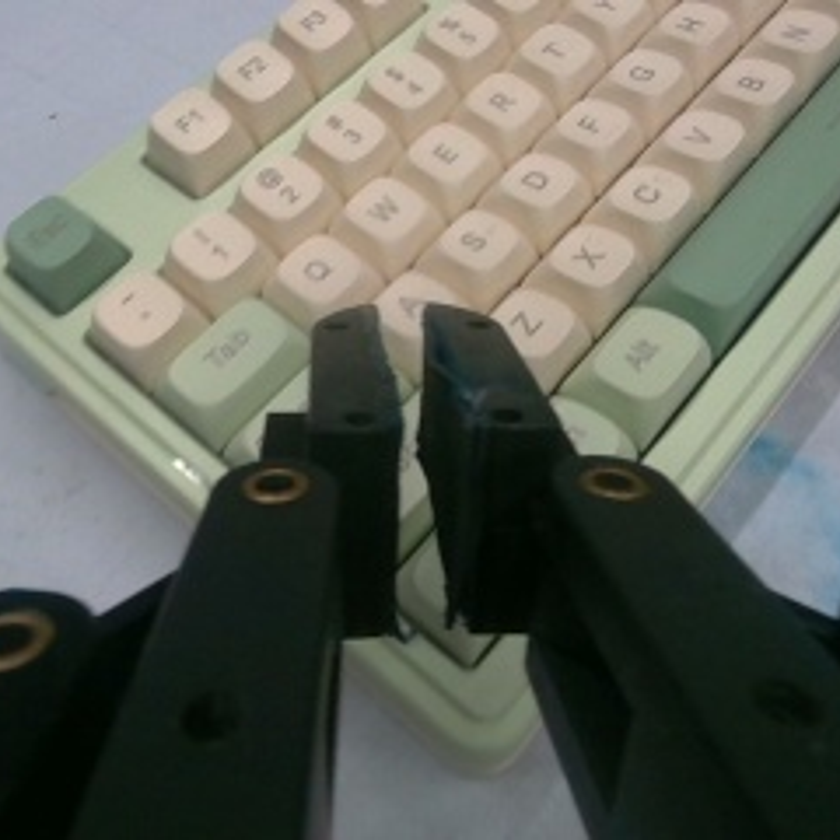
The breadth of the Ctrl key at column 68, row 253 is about 0.020 m.
